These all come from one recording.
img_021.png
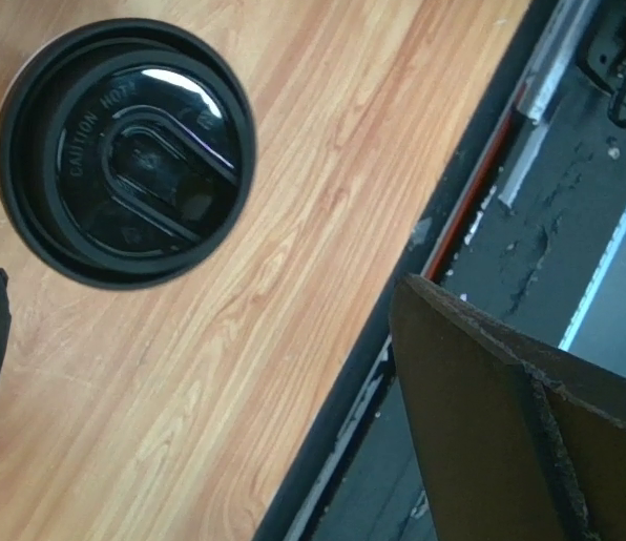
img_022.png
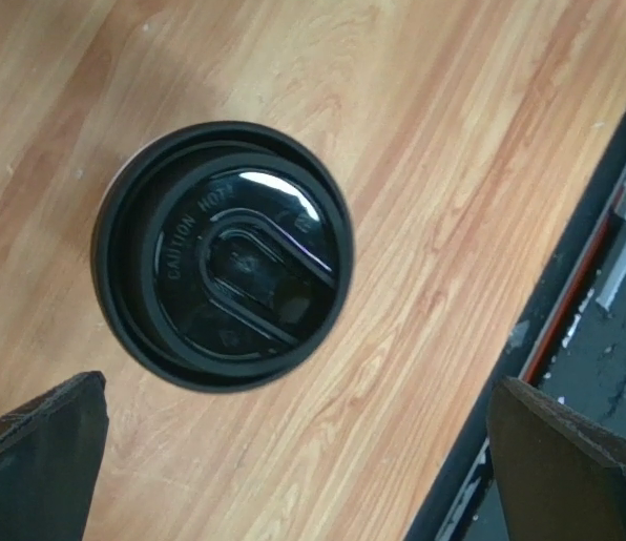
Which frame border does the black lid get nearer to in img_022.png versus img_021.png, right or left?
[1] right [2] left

[1]

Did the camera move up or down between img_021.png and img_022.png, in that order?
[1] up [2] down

[1]

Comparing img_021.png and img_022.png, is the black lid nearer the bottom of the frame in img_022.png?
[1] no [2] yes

[2]

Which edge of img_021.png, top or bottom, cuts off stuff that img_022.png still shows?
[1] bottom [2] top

[2]

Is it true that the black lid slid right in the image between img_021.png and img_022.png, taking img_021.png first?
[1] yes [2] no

[1]

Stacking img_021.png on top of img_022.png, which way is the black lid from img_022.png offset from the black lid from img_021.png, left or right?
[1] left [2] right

[2]

